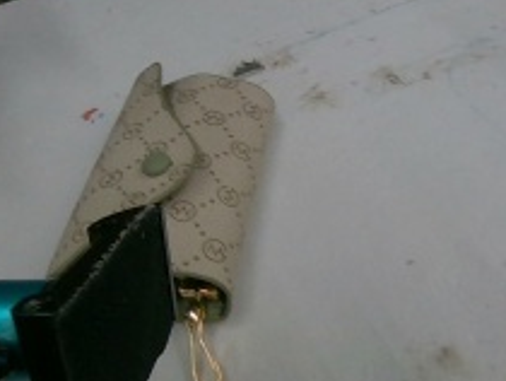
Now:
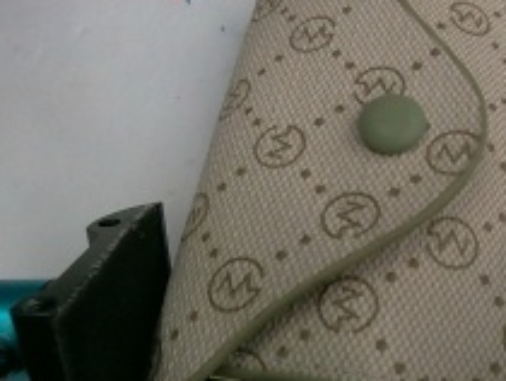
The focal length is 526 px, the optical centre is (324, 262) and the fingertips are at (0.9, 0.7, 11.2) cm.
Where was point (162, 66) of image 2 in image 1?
[75, 157]
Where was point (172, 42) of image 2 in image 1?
[81, 144]
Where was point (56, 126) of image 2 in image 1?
[15, 191]
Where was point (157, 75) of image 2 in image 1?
[72, 162]
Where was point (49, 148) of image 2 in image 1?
[10, 202]
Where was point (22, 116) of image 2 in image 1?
out of view
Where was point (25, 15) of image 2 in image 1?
[0, 135]
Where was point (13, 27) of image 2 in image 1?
out of view
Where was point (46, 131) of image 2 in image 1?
[9, 194]
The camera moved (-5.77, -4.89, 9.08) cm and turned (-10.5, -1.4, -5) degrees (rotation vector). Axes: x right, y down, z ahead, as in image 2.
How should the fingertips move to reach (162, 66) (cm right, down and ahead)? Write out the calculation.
Same point in image 1: (75, 157)
Lens distortion: small
Without the rotation = (75, 157) rotated by (10.5, 1.4, 5) degrees = (91, 31)
Disparity in x = 91 - 162 = -71 px
Pixels from centre = 91 - 324 = -233 px
Depth = (focal length * move right - pixels from centre * move ahead) / disparity = (526 * (-5.77) - (-233) * 9.08) / (-71) = (-3035.02 - (-2115.64)) / (-71) = -919.38 / (-71) = 12.9 cm
Right of the camera = (x - centre x) * depth / focal length = (162 - 324) * 12.9 / 526 = -4.0 cm
Down from the camera = (y - centre y) * depth / focal length = (66 - 262) * 12.9 / 526 = -4.8 cm
Offset = (right, down, depth) - fingertips = (-4.0, -4.8, 12.9) - (0.9, 0.7, 11.2) = (-4.9, -5.5, 1.7) cm
Between the fingers? no
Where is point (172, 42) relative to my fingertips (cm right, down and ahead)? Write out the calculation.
Same point in image 1: (81, 144)
Lens distortion: small
Without the rotation = (81, 144) rotated by (10.5, 1.4, 5) degrees = (97, 17)
Disparity in x = 97 - 172 = -75 px
Pixels from centre = 97 - 324 = -227 px
Depth = (focal length * move right - pixels from centre * move ahead) / disparity = (526 * (-5.77) - (-227) * 9.08) / (-75) = (-3035.02 - (-2061.16)) / (-75) = -973.86 / (-75) = 13.0 cm
Right of the camera = (x - centre x) * depth / focal length = (172 - 324) * 13.0 / 526 = -3.8 cm
Down from the camera = (y - centre y) * depth / focal length = (42 - 262) * 13.0 / 526 = -5.4 cm
Offset = (right, down, depth) - fingertips = (-3.8, -5.4, 13.0) - (0.9, 0.7, 11.2) = (-4.7, -6.1, 1.8) cm
Between the fingers? no
